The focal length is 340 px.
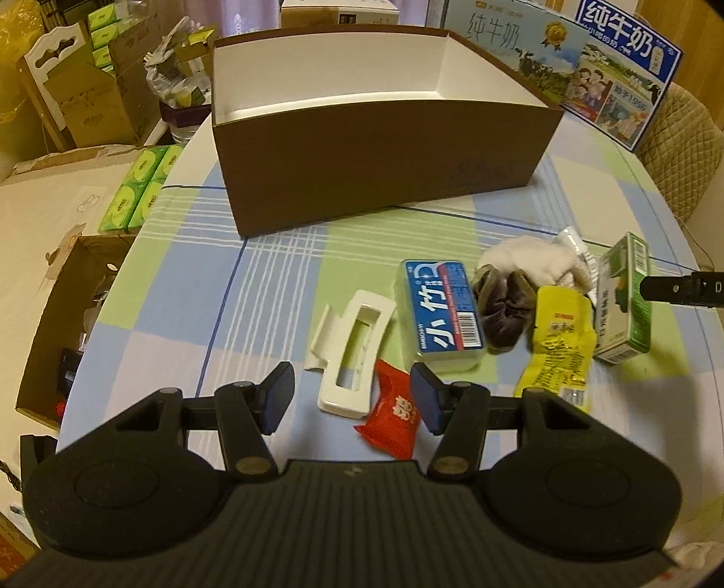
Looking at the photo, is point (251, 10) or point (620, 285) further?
point (251, 10)

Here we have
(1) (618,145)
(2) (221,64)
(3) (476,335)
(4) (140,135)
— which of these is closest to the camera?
(3) (476,335)

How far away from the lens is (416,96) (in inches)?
18.20

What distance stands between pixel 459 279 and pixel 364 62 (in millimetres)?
357

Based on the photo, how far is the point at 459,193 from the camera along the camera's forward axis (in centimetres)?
34.1

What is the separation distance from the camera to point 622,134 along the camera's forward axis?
0.477 meters

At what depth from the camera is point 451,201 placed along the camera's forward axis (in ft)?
1.117

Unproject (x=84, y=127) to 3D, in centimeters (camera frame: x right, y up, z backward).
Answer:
(-87.7, 52.2, -74.2)

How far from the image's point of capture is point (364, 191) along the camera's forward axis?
295 mm

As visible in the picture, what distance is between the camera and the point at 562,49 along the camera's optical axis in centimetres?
39.8

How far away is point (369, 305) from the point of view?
0.775ft

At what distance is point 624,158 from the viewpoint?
47.1cm

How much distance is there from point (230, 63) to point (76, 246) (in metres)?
0.422

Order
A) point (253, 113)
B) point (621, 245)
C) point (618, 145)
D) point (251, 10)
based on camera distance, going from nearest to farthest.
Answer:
point (621, 245) → point (253, 113) → point (618, 145) → point (251, 10)

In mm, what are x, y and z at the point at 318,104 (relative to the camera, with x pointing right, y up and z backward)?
(-50, 259, -426)

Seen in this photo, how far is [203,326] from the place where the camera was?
244 mm

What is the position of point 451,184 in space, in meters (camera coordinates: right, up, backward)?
(0.101, 0.105, -0.325)

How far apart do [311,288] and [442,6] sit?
0.486m

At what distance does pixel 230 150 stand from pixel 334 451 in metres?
0.216

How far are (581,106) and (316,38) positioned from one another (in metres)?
0.545

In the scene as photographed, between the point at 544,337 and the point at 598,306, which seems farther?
the point at 598,306

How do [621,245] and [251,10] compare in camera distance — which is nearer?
[621,245]

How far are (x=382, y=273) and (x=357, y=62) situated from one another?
329 mm
